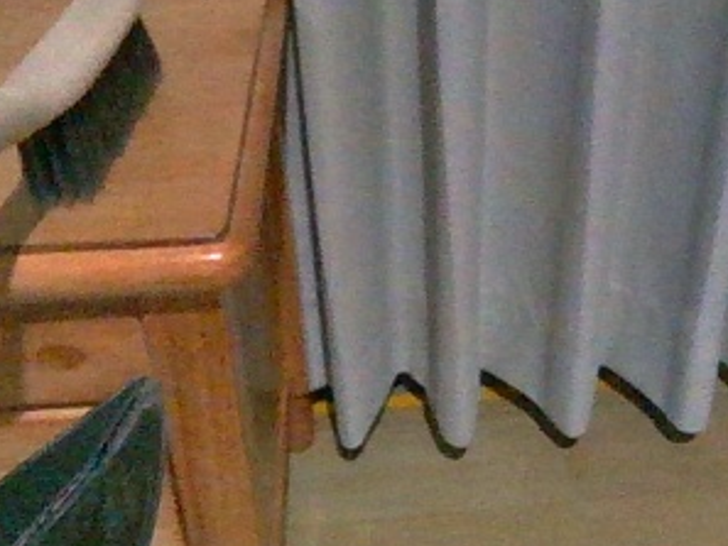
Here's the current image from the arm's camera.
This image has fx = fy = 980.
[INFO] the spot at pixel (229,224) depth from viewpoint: 460 mm.
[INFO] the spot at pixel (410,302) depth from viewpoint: 1013 mm.
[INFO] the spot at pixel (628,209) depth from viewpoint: 934 mm.
